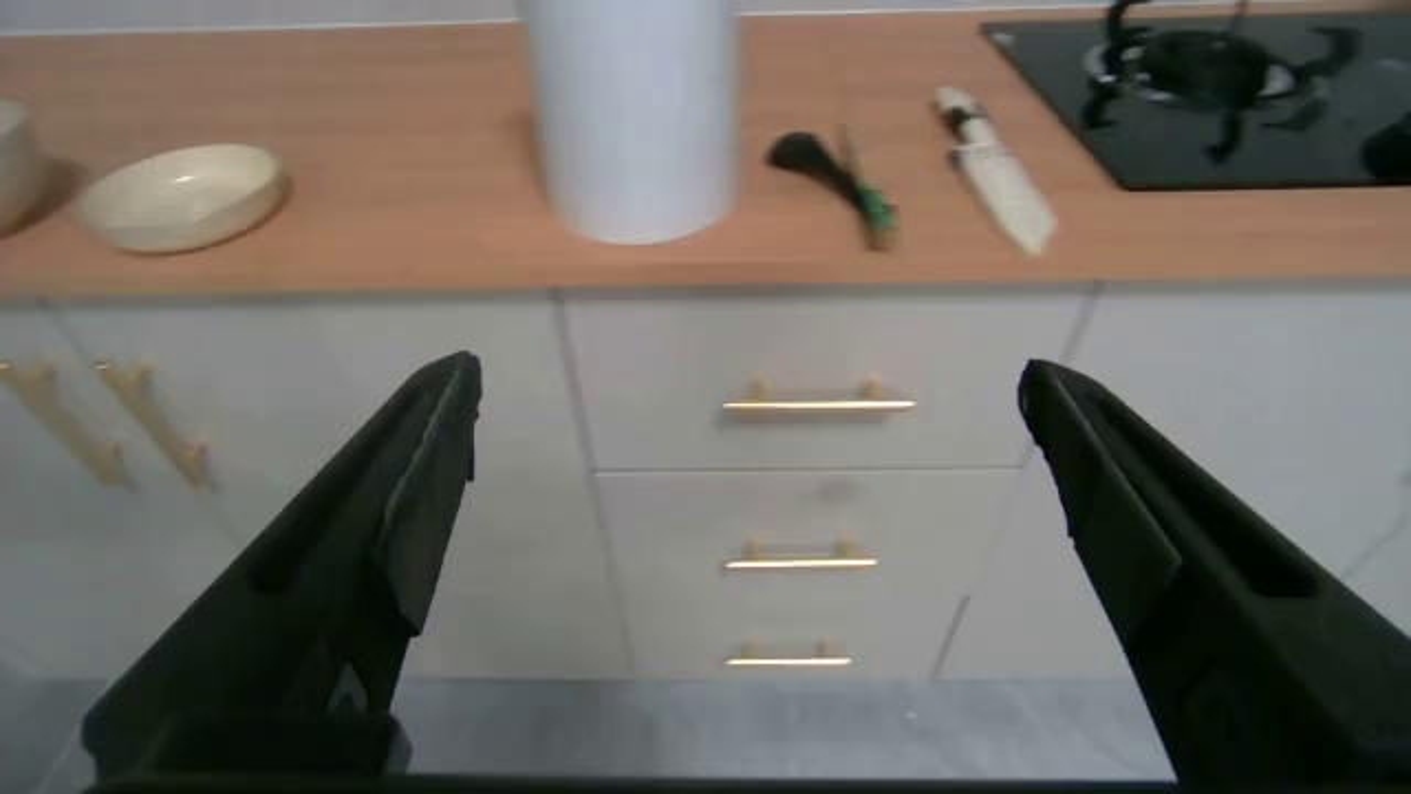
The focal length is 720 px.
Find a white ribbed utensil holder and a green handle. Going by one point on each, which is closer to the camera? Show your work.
White ribbed utensil holder: pixel (629, 115), depth ≈ 45.7 cm
Green handle: pixel (878, 210), depth ≈ 51.8 cm
Compare the depths: 45.7 < 51.8
Closer: white ribbed utensil holder
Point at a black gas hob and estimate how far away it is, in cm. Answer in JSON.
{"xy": [1213, 89], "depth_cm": 65.1}
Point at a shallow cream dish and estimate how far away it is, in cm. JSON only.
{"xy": [181, 197], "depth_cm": 58.2}
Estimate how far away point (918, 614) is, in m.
0.872
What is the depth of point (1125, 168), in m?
0.570
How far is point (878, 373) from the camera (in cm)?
59.0
